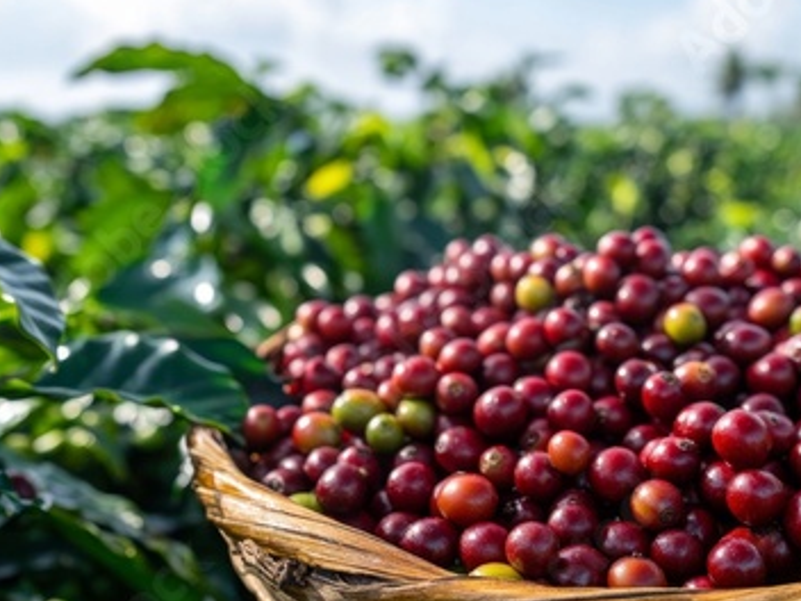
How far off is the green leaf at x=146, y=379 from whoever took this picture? Looks like 424 millimeters.
